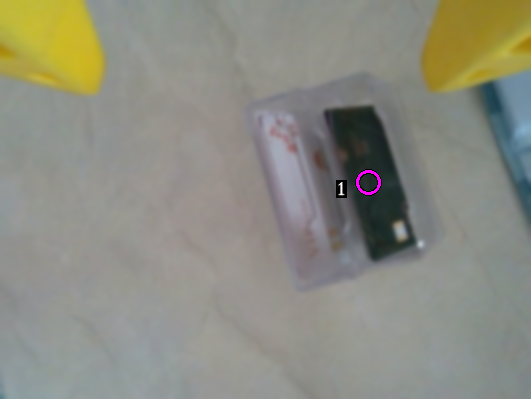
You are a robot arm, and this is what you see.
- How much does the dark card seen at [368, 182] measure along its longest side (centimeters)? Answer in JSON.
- {"value_cm": 8.7}
